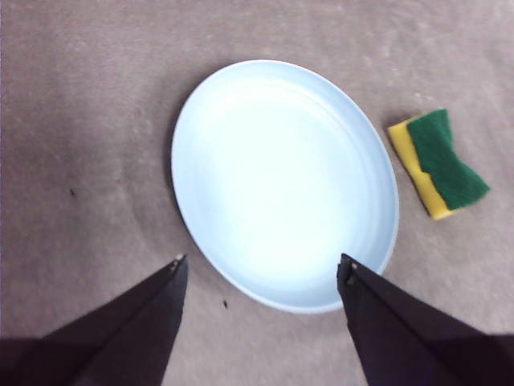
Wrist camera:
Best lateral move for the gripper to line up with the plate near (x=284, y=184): right.
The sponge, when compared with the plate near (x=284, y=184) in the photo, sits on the right.
